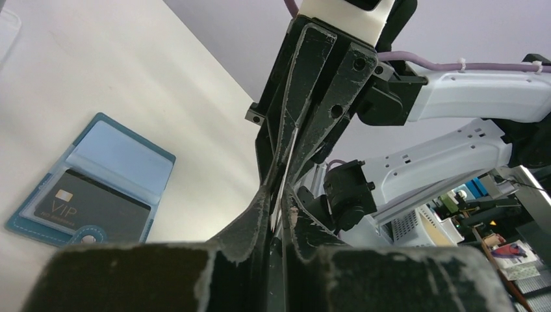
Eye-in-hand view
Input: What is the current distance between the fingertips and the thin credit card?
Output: 20.8 centimetres
